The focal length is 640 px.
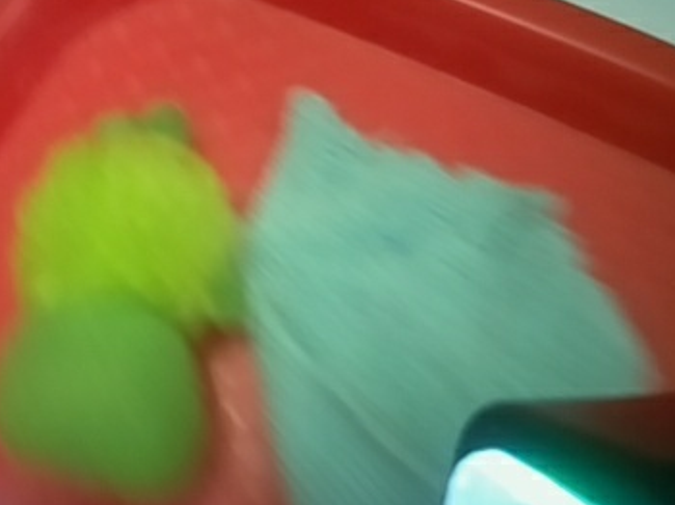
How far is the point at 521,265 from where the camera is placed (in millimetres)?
130

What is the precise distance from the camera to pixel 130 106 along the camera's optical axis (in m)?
0.138

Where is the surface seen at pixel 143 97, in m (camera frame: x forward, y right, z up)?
(0.139, -0.043, 0.035)

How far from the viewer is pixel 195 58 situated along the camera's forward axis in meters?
0.143

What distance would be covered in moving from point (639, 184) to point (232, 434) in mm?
95

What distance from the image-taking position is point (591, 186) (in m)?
0.136

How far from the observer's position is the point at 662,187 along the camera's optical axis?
0.136 meters

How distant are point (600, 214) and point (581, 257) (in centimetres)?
1.0

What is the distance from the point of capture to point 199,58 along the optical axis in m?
0.143

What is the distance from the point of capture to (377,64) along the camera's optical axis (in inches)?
5.67

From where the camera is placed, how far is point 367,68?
0.472 feet

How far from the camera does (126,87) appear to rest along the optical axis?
14.0cm

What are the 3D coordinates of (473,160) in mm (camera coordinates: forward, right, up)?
(137, 28, 19)

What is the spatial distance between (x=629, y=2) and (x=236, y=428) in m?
0.133

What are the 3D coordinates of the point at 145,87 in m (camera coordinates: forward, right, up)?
(0.140, -0.043, 0.038)
